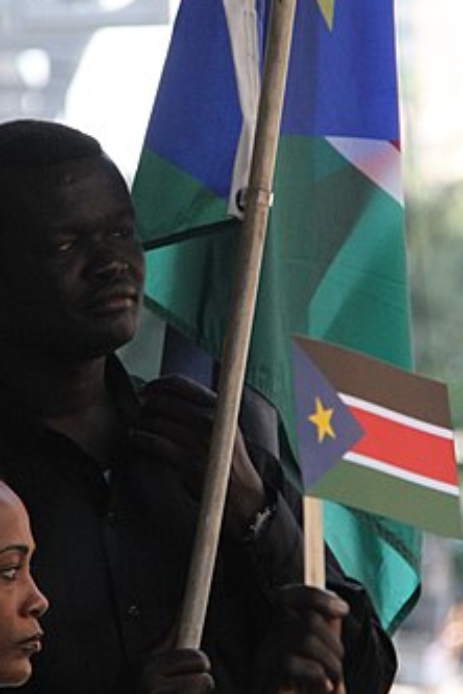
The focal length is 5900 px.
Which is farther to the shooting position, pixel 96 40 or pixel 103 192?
pixel 96 40

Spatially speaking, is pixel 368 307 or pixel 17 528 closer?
pixel 17 528

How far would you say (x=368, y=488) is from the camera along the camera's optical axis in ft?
24.1

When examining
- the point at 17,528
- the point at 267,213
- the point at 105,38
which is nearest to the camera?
the point at 17,528

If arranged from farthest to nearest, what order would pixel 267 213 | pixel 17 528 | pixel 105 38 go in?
pixel 105 38, pixel 267 213, pixel 17 528

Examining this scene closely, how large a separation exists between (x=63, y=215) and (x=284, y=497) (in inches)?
23.1

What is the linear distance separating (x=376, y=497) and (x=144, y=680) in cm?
38

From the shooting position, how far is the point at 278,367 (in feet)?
27.7

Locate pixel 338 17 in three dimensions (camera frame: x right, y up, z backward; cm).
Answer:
(16, 49, -879)

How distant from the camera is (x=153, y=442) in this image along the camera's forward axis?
7.75m

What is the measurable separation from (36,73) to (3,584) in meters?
22.8

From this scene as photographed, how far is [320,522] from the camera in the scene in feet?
23.5

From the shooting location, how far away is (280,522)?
7.72 meters

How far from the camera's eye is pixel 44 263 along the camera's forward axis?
7.60m

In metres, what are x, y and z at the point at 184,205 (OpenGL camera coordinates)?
(-0.07, 0.20, -8.52)

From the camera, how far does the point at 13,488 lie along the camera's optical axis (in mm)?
7666

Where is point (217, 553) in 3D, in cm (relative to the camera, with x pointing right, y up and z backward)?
(-2, -27, -776)

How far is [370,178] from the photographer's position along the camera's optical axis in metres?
8.71

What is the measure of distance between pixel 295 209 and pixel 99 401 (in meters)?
1.02

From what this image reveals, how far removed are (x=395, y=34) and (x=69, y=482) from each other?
51.6 inches

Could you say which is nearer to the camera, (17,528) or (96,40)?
(17,528)

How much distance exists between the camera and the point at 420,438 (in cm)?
743

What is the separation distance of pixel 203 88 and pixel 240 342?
1.10 meters
